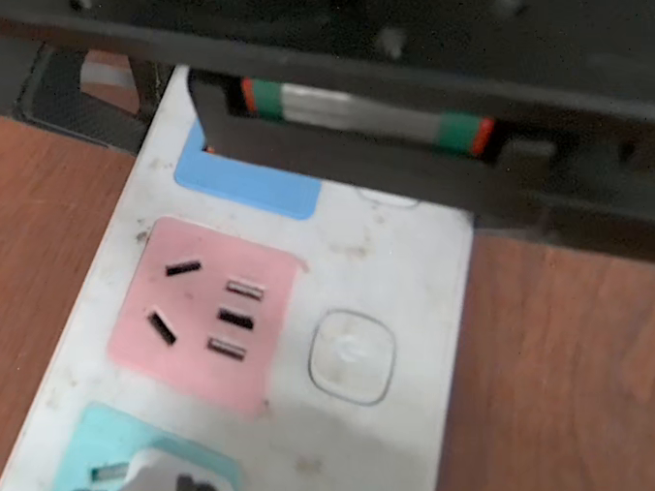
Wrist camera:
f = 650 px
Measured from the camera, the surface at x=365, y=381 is 136 mm away.
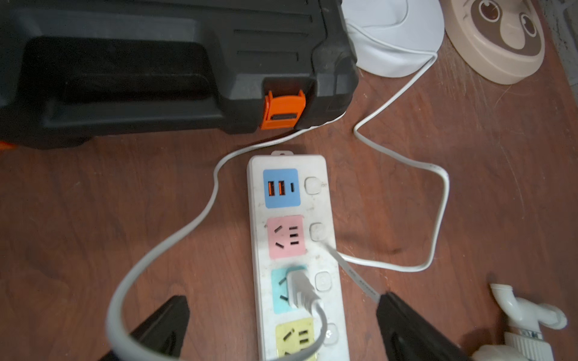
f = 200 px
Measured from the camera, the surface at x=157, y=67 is 154 mm away.
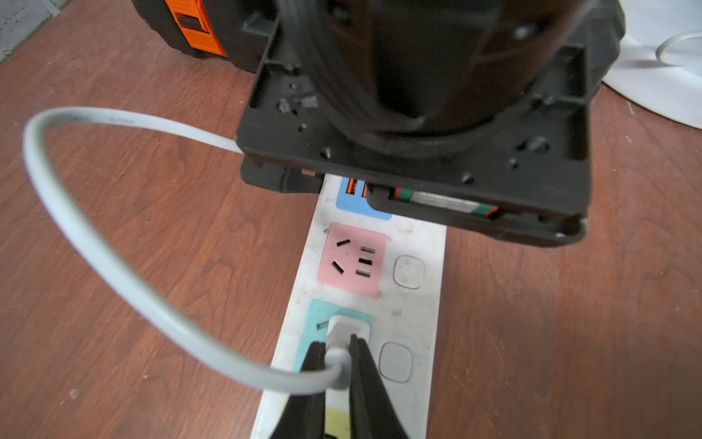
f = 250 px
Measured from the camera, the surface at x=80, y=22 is 288 mm away.
